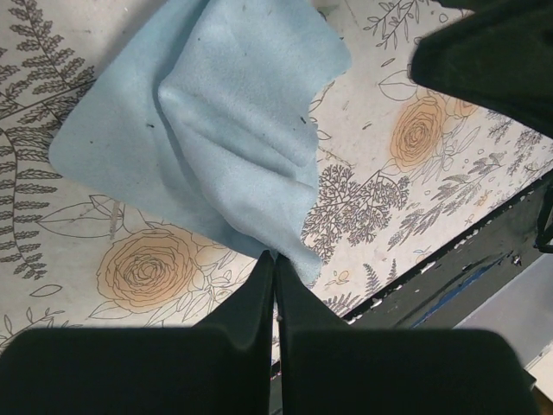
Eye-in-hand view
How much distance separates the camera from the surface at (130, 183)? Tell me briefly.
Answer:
Measured from the camera, the surface at (130, 183) is 5.0 in away.
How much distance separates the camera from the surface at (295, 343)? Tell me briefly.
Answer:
Measured from the camera, the surface at (295, 343) is 1.6 in away.
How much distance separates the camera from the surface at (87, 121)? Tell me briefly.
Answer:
Measured from the camera, the surface at (87, 121) is 4.3 in away.
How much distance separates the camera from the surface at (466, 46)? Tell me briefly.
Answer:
Measured from the camera, the surface at (466, 46) is 3.8 in away.
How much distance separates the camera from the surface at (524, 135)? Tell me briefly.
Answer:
Measured from the camera, the surface at (524, 135) is 10.0 in away.
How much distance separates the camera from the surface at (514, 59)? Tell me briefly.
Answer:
Measured from the camera, the surface at (514, 59) is 3.8 in away.
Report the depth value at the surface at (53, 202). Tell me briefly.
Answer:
The camera sees the surface at (53, 202) at a depth of 4.6 in.
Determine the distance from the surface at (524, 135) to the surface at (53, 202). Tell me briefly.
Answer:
The surface at (53, 202) lies at a distance from the surface at (524, 135) of about 11.1 in.
